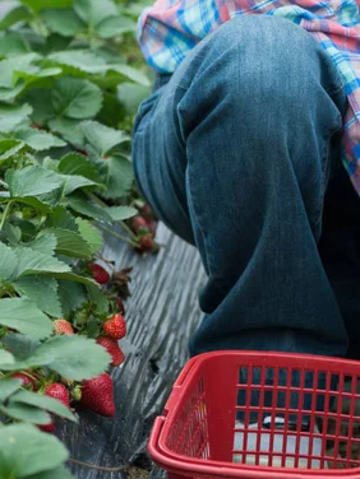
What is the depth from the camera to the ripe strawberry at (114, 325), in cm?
277.4
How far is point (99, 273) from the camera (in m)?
2.890
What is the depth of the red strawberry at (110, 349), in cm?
277.8
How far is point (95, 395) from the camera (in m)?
2.696
